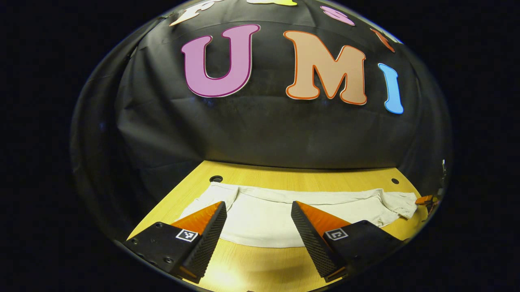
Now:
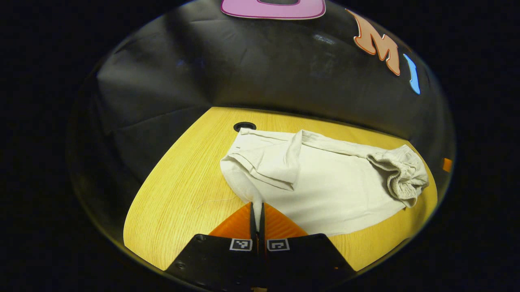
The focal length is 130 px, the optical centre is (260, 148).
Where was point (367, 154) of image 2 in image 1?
[293, 201]
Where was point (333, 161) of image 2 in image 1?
[256, 206]
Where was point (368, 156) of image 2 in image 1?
[293, 203]
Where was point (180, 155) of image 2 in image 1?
[177, 193]
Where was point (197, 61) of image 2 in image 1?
[187, 132]
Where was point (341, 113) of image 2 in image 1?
[293, 163]
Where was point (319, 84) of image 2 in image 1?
[266, 144]
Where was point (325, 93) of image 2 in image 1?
[273, 150]
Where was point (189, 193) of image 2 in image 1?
[177, 211]
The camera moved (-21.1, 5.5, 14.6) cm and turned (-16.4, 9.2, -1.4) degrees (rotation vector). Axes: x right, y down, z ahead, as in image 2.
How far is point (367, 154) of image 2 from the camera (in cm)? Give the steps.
In image 1: (293, 201)
Lens distortion: too large to triangulate
Depth by eye: about 23.4 cm
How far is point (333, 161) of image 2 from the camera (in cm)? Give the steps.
In image 1: (256, 206)
Lens distortion: too large to triangulate
Depth by eye: about 22.1 cm
